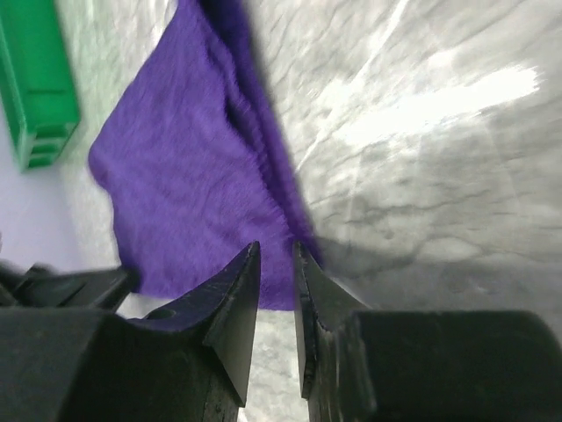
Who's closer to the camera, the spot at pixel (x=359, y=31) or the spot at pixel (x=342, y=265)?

The spot at pixel (x=359, y=31)

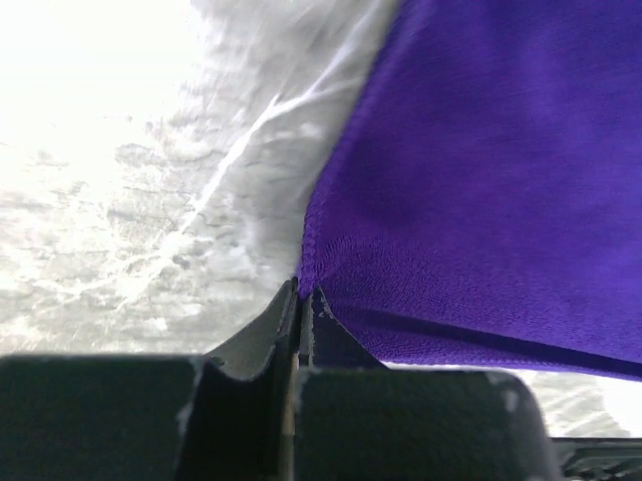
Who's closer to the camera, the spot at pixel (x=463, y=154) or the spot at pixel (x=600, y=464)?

The spot at pixel (x=463, y=154)

